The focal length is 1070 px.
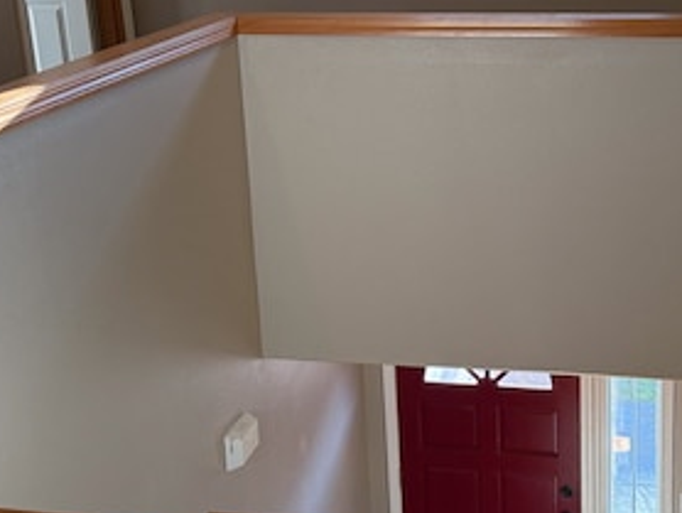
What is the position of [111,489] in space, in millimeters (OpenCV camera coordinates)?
(-551, 565, 2745)

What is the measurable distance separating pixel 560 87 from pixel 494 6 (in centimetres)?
135

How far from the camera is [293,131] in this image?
11.1ft

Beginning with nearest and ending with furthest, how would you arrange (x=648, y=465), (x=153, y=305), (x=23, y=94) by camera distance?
1. (x=23, y=94)
2. (x=153, y=305)
3. (x=648, y=465)

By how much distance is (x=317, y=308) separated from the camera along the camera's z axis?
141 inches

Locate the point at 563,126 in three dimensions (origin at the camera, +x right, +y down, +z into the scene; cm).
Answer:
(66, -39, 312)

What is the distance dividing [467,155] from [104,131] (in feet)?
3.75

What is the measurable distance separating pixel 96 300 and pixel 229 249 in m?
0.82

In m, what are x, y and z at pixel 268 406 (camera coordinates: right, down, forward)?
(-0.25, 0.52, 3.86)

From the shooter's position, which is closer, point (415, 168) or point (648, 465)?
point (415, 168)

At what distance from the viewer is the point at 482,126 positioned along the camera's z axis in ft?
10.5

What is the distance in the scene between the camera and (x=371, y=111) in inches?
130

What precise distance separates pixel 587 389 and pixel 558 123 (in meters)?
2.47

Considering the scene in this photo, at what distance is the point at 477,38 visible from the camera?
3103 millimetres

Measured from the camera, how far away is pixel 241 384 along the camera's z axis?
141 inches

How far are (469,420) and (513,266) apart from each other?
2.40 m

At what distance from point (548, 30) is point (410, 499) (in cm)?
342

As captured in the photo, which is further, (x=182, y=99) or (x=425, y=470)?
(x=425, y=470)

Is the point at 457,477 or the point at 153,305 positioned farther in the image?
the point at 457,477

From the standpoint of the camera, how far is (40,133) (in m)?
2.35

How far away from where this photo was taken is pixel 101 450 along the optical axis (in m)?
2.68

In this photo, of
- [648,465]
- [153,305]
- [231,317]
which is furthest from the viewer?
[648,465]

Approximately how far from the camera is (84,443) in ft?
8.52
